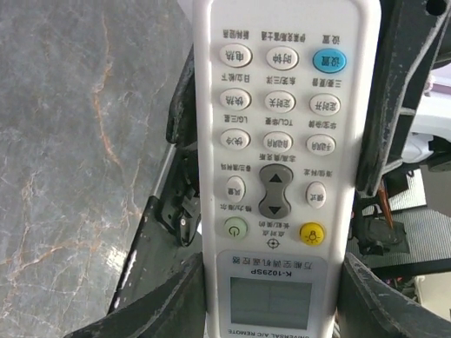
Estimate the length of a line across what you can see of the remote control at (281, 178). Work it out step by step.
Real size ≈ 4.7 cm
Endpoints: (200, 178), (354, 178)
Size in the image = 354 - 200 = 154 px
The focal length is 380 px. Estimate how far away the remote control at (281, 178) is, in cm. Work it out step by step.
Depth = focal length × real size / size in the image = 380 × 4.7 / 154 = 11.6 cm
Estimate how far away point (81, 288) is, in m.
0.338
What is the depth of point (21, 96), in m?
0.318
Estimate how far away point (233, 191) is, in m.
0.114
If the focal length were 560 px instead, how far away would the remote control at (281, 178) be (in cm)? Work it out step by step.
Depth = focal length × real size / size in the image = 560 × 4.7 / 154 = 17.1 cm
